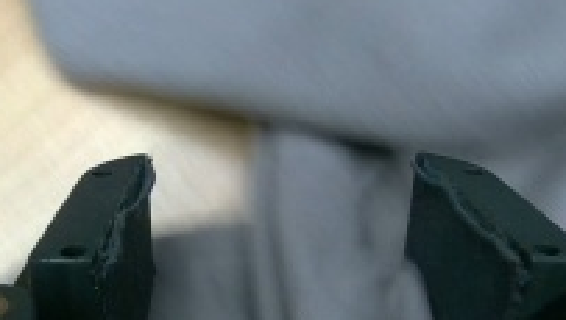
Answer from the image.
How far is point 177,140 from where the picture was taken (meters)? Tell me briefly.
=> In this image, the depth of point 177,140 is roughly 0.110 meters.
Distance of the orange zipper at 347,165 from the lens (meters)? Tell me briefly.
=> I can't tell, because I don't see any orange zipper.
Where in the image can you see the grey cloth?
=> 486,23
